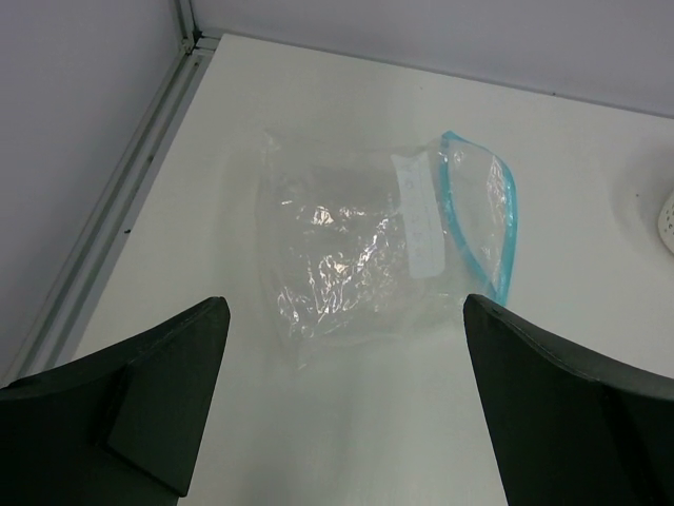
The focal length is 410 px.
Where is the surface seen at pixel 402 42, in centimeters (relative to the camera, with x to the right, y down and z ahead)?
(9.7, -33.8, 65.5)

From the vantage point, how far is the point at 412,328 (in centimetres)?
44.0

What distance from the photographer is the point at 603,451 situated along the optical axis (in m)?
0.067

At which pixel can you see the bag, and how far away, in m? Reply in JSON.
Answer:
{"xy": [353, 248], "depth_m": 0.482}

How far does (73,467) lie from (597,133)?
75.0 centimetres

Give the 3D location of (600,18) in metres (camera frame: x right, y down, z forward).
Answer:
(0.369, -0.335, 0.580)

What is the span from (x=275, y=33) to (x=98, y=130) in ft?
1.086

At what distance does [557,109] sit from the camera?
65.1cm

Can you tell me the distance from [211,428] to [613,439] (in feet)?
1.217

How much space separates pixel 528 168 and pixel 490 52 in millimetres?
212

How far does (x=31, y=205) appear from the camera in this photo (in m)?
0.412

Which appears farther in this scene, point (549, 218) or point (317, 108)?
point (317, 108)

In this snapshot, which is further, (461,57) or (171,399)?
(461,57)

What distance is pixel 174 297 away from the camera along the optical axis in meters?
0.430

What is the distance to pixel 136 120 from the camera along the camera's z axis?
571 mm

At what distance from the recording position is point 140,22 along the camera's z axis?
0.544 meters

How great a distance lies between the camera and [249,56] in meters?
0.634

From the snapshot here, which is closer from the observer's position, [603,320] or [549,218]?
[603,320]
